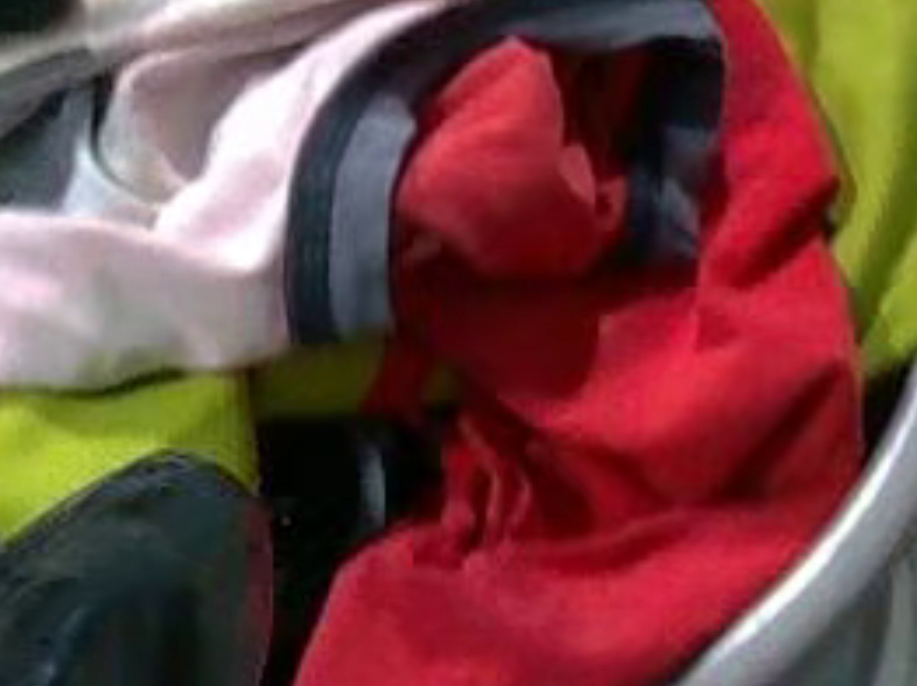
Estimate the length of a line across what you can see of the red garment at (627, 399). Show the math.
True size ≈ 9.1 cm
Edge pixels: (437, 359), (858, 448)
Size in pixels = sqrt((858 - 437)^2 + (448 - 359)^2) = 430 px
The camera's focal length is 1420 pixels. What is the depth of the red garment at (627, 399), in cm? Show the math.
Depth = focal length * true size / size in pixels = 1420 * 9.1 / 430 = 30.1 cm
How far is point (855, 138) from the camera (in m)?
0.333
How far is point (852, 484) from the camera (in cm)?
30.0
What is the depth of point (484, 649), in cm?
27.1
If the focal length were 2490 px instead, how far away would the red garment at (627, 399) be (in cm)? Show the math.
Depth = focal length * true size / size in pixels = 2490 * 9.1 / 430 = 52.7 cm
